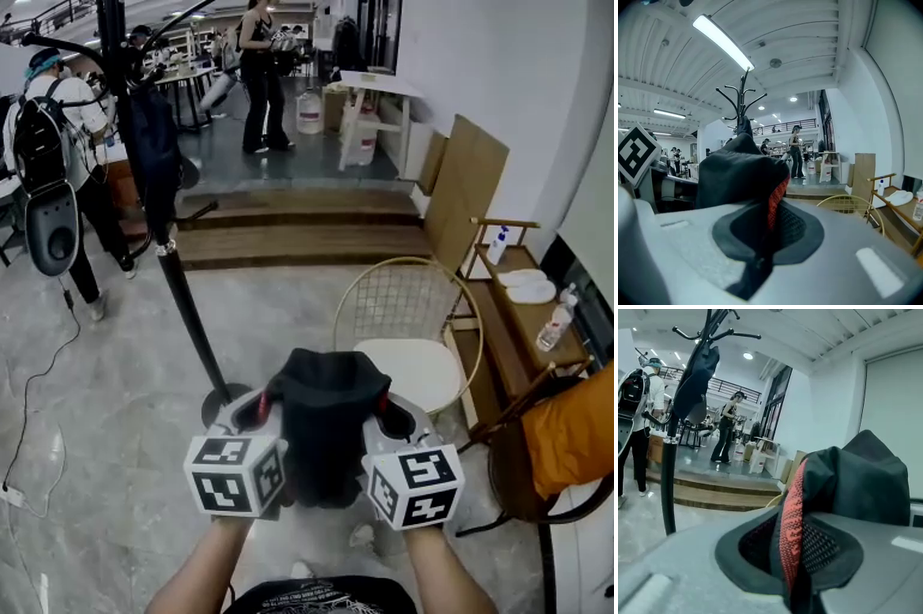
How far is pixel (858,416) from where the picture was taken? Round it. approx. 1.2 meters
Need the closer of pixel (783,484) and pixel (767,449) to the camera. pixel (783,484)
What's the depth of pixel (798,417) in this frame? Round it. approx. 2.4 meters
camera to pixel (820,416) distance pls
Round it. approx. 1.7 meters
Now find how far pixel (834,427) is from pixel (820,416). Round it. approx. 0.4 meters
